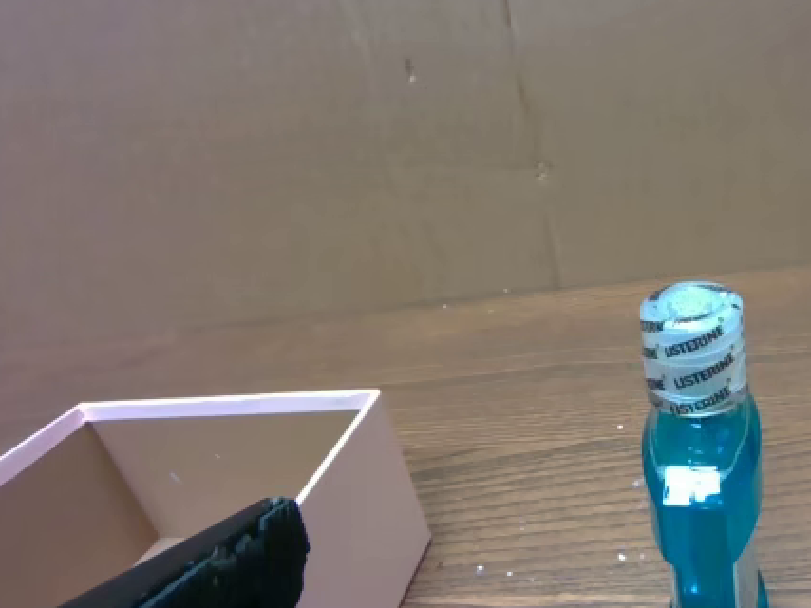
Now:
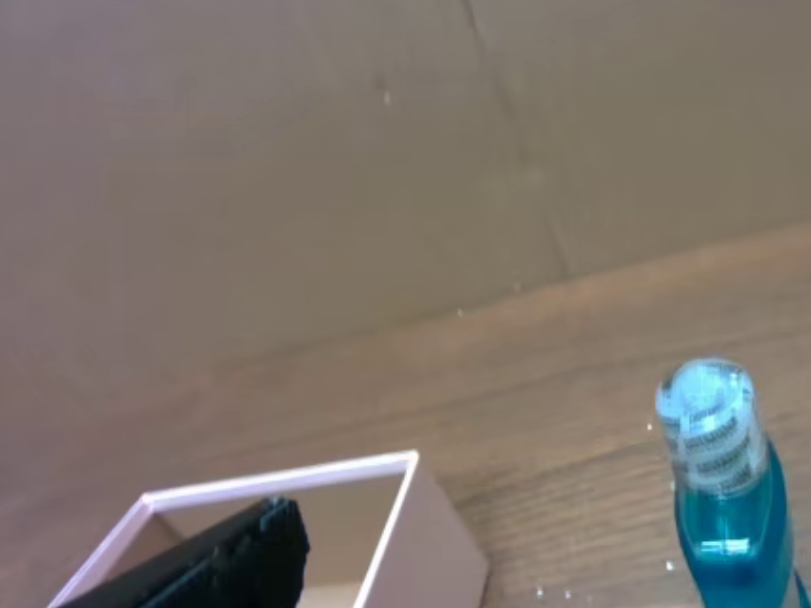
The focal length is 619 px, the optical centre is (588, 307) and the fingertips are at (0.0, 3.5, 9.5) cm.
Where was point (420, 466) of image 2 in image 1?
[378, 404]
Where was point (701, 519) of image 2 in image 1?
[669, 437]
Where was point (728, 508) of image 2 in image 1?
[700, 432]
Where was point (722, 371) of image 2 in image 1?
[712, 291]
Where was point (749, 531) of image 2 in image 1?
[718, 458]
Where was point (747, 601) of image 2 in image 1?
[706, 537]
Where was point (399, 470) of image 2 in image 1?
[354, 406]
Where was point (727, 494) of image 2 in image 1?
[701, 412]
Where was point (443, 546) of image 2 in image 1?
[386, 492]
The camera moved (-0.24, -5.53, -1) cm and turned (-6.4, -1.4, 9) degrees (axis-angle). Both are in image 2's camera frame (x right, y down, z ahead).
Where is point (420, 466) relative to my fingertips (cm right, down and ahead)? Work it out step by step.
Match in image 1: (378, 404)
Lens distortion: small
With the camera's turn undone = (378, 404) rotated by (6.4, 1.4, -9) degrees = (409, 364)
Disparity in y = 364 - 466 = -102 px
Pixels from centre = 364 - 307 = 57 px
Depth = (focal length · move down - pixels from centre · move ahead) / disparity = (619 · (-5.53) - 57 · (-1)) / (-102) = (-3423.07 - (-57)) / (-102) = -3366.07 / (-102) = 33.0 cm
Right of the camera = (x - centre x) · depth / focal length = (420 - 588) · 33.0 / 619 = -9.0 cm
Down from the camera = (y - centre y) · depth / focal length = (466 - 307) · 33.0 / 619 = 8.5 cm
Offset = (right, down, depth) - fingertips = (-9.0, 8.5, 33.0) - (0.0, 3.5, 9.5) = (-9.0, 5.0, 23.5) cm
Between the fingers? no
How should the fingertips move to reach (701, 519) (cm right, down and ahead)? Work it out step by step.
Match in image 1: (669, 437)
Lens distortion: small
With the camera's turn undone = (669, 437) rotated by (6.4, 1.4, -9) degrees = (697, 352)
Disparity in y = 352 - 519 = -167 px
Pixels from centre = 352 - 307 = 45 px
Depth = (focal length · move down - pixels from centre · move ahead) / disparity = (619 · (-5.53) - 45 · (-1)) / (-167) = (-3423.07 - (-45)) / (-167) = -3378.07 / (-167) = 20.2 cm
Right of the camera = (x - centre x) · depth / focal length = (701 - 588) · 20.2 / 619 = 3.7 cm
Down from the camera = (y - centre y) · depth / focal length = (519 - 307) · 20.2 / 619 = 6.9 cm
Offset = (right, down, depth) - fingertips = (3.7, 6.9, 20.2) - (0.0, 3.5, 9.5) = (3.7, 3.4, 10.7) cm
Between the fingers? no
